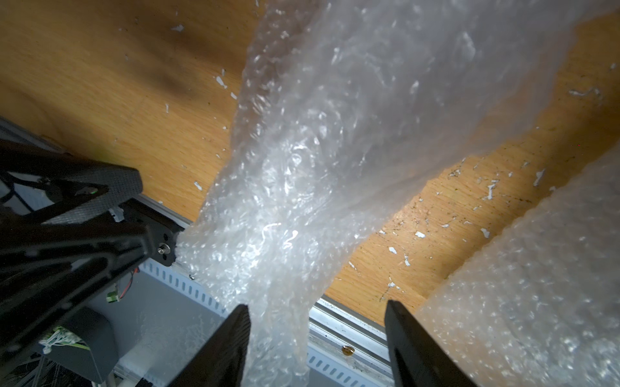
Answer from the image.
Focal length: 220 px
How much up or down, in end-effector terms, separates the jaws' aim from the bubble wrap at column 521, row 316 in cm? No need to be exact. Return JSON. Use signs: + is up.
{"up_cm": -3}
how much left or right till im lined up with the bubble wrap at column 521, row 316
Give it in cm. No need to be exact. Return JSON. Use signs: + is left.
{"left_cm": -12}
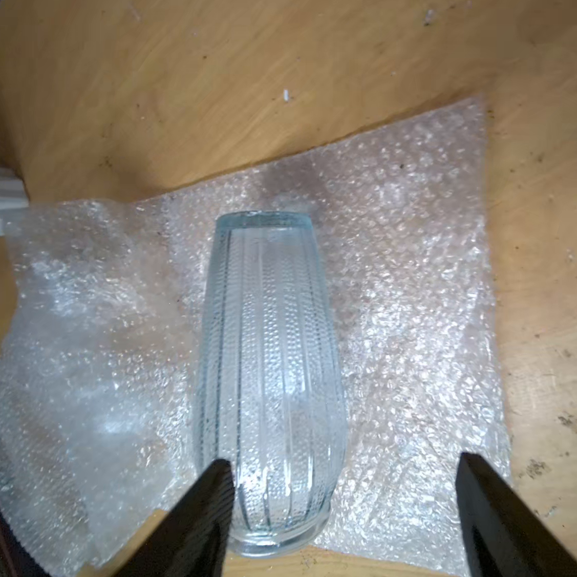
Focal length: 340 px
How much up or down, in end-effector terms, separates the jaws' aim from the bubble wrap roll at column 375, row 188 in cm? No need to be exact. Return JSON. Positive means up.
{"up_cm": 3}
